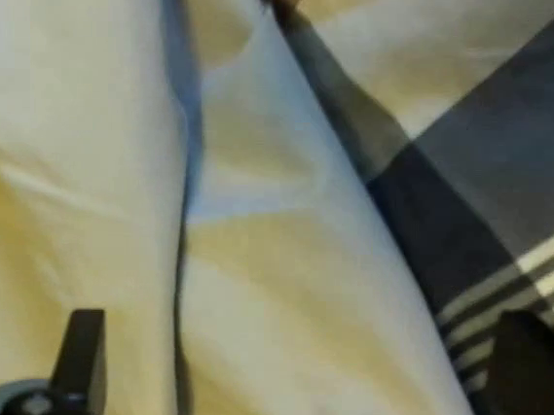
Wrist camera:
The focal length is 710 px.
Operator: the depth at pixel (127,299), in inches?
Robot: 12.4in
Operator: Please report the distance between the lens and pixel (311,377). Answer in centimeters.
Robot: 30.8cm
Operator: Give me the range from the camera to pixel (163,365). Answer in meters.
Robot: 0.321m
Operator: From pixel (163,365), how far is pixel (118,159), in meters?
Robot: 0.097m
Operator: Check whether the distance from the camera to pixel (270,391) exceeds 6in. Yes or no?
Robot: yes
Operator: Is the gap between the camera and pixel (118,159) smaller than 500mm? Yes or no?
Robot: yes
